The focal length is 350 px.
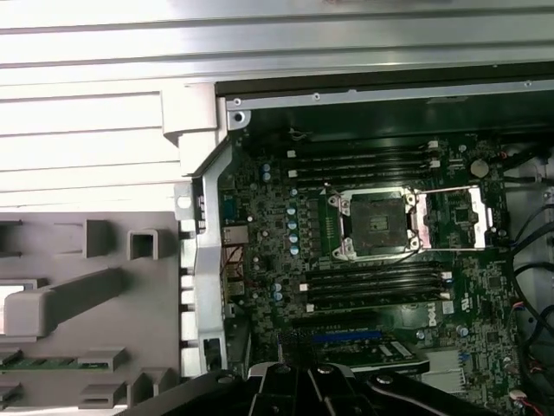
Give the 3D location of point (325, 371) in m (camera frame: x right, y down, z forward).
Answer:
(0.017, 0.054, 0.115)

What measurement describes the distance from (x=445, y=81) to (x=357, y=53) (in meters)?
0.197

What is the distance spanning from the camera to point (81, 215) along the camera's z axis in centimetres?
37.3

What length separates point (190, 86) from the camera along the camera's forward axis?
212 millimetres

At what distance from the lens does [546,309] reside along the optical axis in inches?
14.04

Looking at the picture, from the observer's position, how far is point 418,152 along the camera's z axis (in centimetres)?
36.4

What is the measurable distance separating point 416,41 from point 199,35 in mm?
248

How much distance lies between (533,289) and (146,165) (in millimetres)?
454

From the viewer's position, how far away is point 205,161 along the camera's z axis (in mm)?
216

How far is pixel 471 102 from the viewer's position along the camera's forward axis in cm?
25.6

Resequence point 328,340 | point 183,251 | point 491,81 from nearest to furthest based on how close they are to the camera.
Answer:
1. point 491,81
2. point 328,340
3. point 183,251

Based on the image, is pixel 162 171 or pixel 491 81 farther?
pixel 162 171

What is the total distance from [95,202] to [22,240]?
8.6cm

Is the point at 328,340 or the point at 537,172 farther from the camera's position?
the point at 537,172

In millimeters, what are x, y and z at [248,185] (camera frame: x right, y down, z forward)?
(-29, -27, 363)

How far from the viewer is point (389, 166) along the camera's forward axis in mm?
365

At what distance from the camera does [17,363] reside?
35.1 cm

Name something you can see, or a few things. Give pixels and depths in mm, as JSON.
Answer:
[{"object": "socket", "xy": [376, 224], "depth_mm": 363}]
